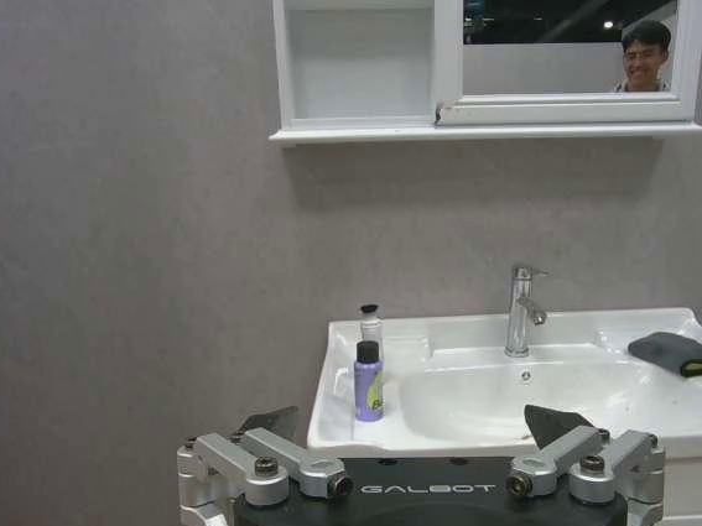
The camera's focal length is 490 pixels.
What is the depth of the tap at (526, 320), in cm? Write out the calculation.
Actual span ≈ 18.9 cm
Opposite edges: (524, 355), (530, 267)
Span in pixels = √((530 − 524)² + (355 − 267)²) = 88 px
Distance from the camera = focal length × actual span ÷ span in pixels = 490 × 18.9 ÷ 88 = 105.2 cm
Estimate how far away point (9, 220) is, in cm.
98.6
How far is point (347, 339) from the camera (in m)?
1.033
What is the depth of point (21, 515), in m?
1.142
